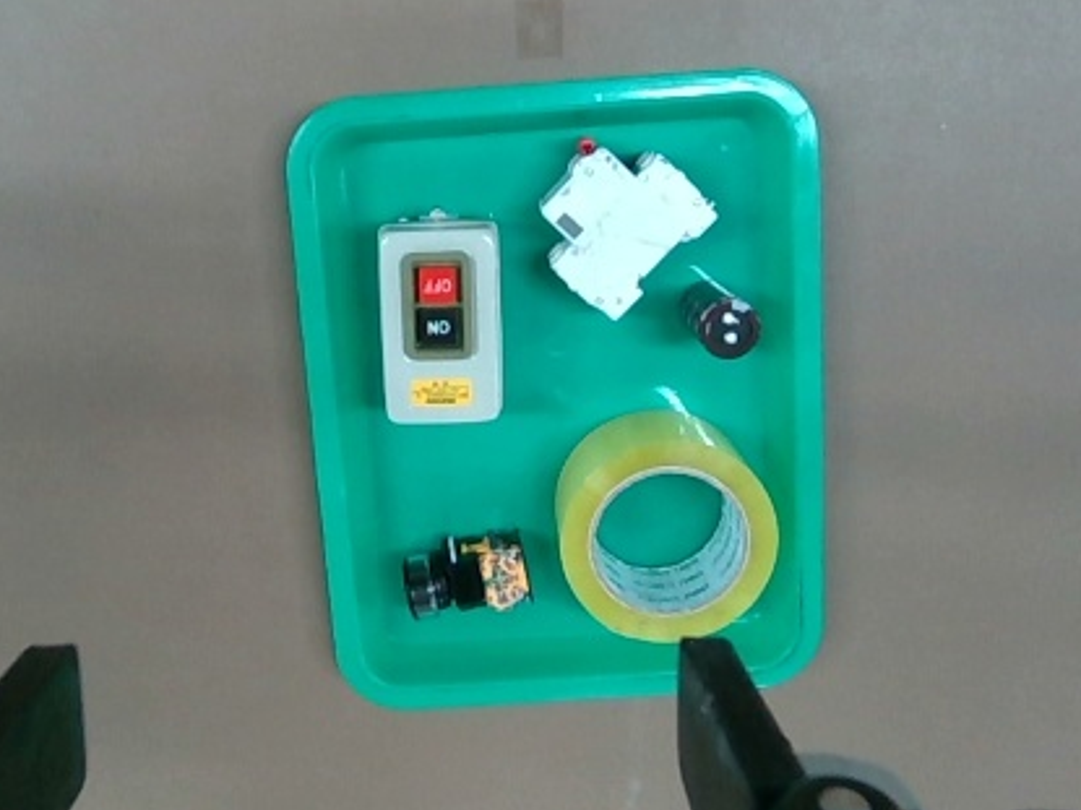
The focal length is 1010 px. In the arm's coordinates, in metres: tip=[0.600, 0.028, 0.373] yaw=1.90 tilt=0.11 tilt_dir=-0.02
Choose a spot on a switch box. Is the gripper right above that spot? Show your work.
Switch box: pixel (436, 266)
Spot straight below the gripper: (451, 281)
Error right in the image ≈ -0.007 m
Error up in the image ≈ 0.008 m
Image right, in the arm's axes = (cos(yaw), sin(yaw)) = (cos(1.90), sin(1.90)) = (-0.323, 0.946)
Image up, in the arm's axes = (-sin(yaw), cos(yaw)) = (-0.946, -0.323)
Move = error right · image right + error up · image up = -0.007 · (-0.323, 0.946) + 0.008 · (-0.946, -0.323) = (-0.005, -0.009) m
Goal = tip + move = (0.600, 0.028) + (-0.005, -0.009) = (0.595, 0.019) m
Distance to move = √((-0.005)² + (-0.009)²) = 0.010 m
Lined up (within 0.02 m)? 0.010 < 0.02, so yes
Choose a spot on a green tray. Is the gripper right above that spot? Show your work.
Green tray: pixel (467, 152)
Spot straight below the gripper: (451, 281)
Error right in the image ≈ 0.007 m
Error up in the image ≈ 0.059 m
Image right, in the arm's axes = (cos(yaw), sin(yaw)) = (cos(1.90), sin(1.90)) = (-0.323, 0.946)
Image up, in the arm's axes = (-sin(yaw), cos(yaw)) = (-0.946, -0.323)
Move = error right · image right + error up · image up = 0.007 · (-0.323, 0.946) + 0.059 · (-0.946, -0.323) = (-0.058, -0.012) m
Goal = tip + move = (0.600, 0.028) + (-0.058, -0.012) = (0.542, 0.016) m
Distance to move = √((-0.058)² + (-0.012)²) = 0.059 m
Lined up (within 0.02 m)? 0.059 ≥ 0.02, so no
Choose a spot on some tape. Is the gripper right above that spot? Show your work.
Tape: pixel (691, 595)
Spot straight below the gripper: (451, 281)
Error right in the image ≈ 0.123 m
Error up in the image ≈ -0.173 m
Image right, in the arm's axes = (cos(yaw), sin(yaw)) = (cos(1.90), sin(1.90)) = (-0.323, 0.946)
Image up, in the arm's axes = (-sin(yaw), cos(yaw)) = (-0.946, -0.323)
Move = error right · image right + error up · image up = 0.123 · (-0.323, 0.946) + (-0.173) · (-0.946, -0.323) = (0.124, 0.172) m
Goal = tip + move = (0.600, 0.028) + (0.124, 0.172) = (0.724, 0.200) m
Distance to move = √(0.124² + 0.172²) = 0.212 m
Lined up (within 0.02 m)? 0.212 ≥ 0.02, so no
